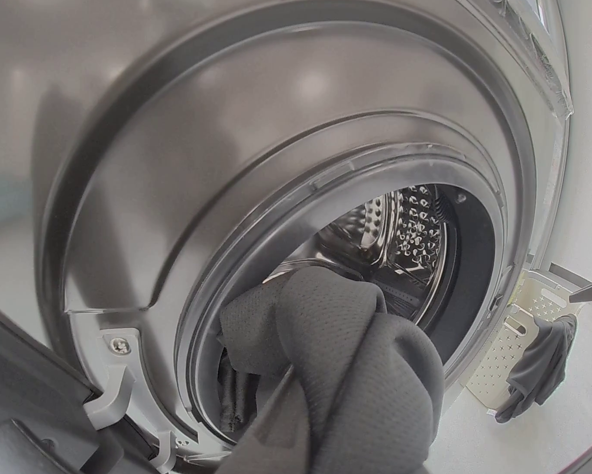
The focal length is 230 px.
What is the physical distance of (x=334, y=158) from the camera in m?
0.093

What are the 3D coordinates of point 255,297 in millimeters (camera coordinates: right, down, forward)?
(-19, 28, 101)

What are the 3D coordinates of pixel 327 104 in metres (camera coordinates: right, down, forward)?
(0.012, -0.055, 0.085)

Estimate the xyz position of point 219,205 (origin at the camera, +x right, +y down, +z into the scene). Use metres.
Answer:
(-0.030, -0.012, 0.086)

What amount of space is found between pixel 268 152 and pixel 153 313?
0.286 feet

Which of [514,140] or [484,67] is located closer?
[484,67]

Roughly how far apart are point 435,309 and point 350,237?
245mm

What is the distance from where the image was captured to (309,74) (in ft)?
0.254

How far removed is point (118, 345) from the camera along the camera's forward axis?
0.294 feet

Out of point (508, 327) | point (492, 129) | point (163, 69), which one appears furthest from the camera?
point (508, 327)

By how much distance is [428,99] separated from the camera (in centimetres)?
9.8

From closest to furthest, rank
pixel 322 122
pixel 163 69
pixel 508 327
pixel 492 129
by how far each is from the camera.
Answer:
pixel 163 69 → pixel 322 122 → pixel 492 129 → pixel 508 327

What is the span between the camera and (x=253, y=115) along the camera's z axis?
0.256 ft

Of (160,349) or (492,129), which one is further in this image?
(492,129)

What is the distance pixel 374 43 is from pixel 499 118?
12.5 centimetres

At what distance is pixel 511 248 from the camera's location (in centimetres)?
19.5

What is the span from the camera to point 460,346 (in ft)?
0.742

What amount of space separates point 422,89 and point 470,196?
94 mm

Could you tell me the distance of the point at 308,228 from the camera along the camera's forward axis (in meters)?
0.097

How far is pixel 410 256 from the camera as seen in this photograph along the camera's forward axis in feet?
1.481

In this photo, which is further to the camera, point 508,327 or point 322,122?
point 508,327

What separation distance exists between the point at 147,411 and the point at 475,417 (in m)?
0.799
